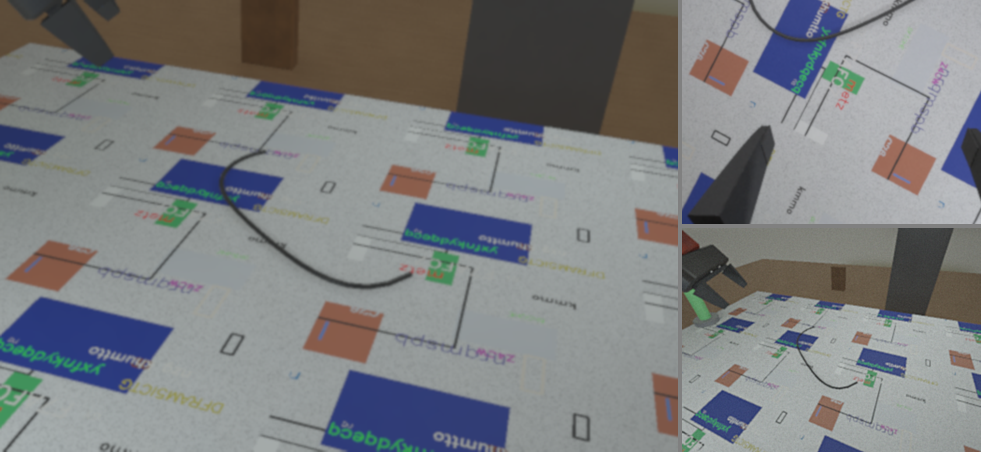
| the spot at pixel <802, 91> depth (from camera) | 13.7in. |
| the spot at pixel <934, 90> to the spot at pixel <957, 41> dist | 2.8in. |
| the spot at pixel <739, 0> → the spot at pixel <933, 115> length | 12.0in. |
